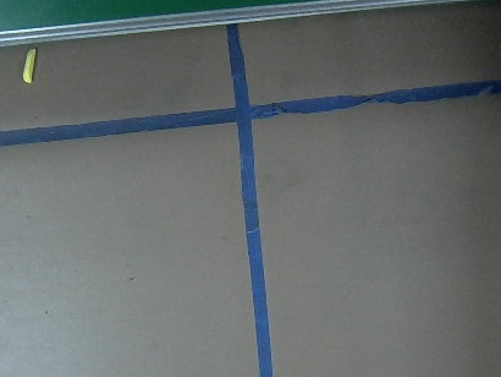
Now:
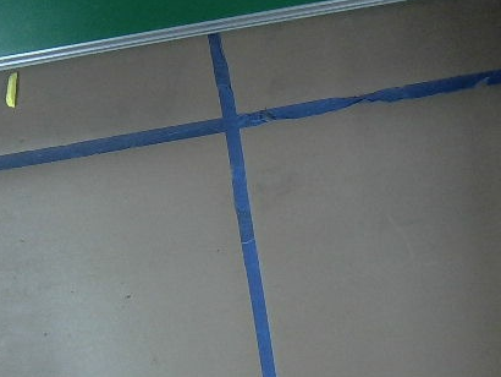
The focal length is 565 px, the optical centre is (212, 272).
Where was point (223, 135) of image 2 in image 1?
[234, 124]
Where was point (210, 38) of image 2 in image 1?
[229, 28]
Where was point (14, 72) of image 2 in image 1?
[32, 48]
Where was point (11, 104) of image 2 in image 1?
[27, 80]
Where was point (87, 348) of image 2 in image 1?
[87, 328]
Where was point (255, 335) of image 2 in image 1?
[255, 324]
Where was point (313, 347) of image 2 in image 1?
[310, 338]
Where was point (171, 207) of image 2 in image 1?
[180, 192]
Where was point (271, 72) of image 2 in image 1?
[285, 67]
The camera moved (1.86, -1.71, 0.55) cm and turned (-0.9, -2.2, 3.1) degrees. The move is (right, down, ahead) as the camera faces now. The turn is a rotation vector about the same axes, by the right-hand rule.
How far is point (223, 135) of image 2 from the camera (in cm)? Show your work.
Same point in image 1: (234, 124)
Lens distortion: small
Without the rotation = (234, 124) rotated by (0.9, 2.2, -3.1) degrees = (248, 113)
Shift in x = 248 - 223 = 25 px
Pixels from centre = 248 - 212 = 36 px
Depth = (focal length * move right - pixels from centre * move ahead) / shift = (565 * 1.86 - 36 * 0.55) / 25 = (1050.9 - 19.8) / 25 = 1031.1 / 25 = 41.2 cm
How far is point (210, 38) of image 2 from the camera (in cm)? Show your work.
Same point in image 1: (229, 28)
Lens distortion: small
Without the rotation = (229, 28) rotated by (0.9, 2.2, -3.1) degrees = (237, 16)
Shift in x = 237 - 210 = 27 px
Pixels from centre = 237 - 212 = 25 px
Depth = (focal length * move right - pixels from centre * move ahead) / shift = (565 * 1.86 - 25 * 0.55) / 27 = (1050.9 - 13.75) / 27 = 1037.15 / 27 = 38.4 cm
